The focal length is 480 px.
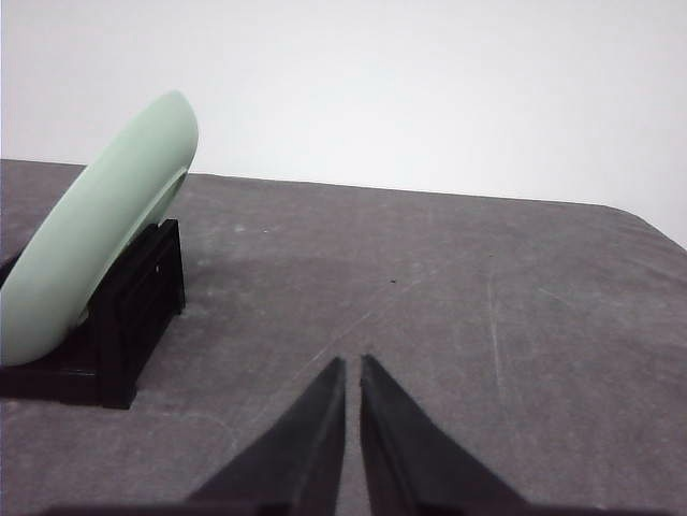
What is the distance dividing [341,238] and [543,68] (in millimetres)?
373

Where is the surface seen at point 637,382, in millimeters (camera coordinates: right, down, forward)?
(212, 93, 364)

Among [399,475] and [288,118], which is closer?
[399,475]

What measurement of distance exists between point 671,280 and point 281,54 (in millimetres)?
547

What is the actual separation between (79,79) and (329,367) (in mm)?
719

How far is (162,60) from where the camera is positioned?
659mm

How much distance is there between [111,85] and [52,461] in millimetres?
565

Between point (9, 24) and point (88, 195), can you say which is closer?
point (88, 195)

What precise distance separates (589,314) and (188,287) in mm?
366

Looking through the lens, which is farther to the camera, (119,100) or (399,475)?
(119,100)

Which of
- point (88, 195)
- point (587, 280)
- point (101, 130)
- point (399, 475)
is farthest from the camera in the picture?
point (101, 130)

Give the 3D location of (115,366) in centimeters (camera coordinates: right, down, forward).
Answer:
(-14.0, 6.5, 28.9)

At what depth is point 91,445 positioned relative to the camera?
274mm

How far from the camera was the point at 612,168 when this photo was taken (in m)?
0.72

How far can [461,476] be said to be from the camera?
0.238ft

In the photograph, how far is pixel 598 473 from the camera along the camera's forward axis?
285 millimetres

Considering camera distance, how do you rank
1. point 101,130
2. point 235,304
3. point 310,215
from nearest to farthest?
point 235,304 < point 310,215 < point 101,130

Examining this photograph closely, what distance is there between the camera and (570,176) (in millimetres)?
727

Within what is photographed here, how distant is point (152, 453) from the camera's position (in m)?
0.27

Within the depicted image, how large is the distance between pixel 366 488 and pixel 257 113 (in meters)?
0.56

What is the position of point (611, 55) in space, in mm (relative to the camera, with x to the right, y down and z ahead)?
(346, -270, 654)

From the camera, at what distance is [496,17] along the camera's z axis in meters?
0.64

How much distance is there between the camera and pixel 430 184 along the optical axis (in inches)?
28.90
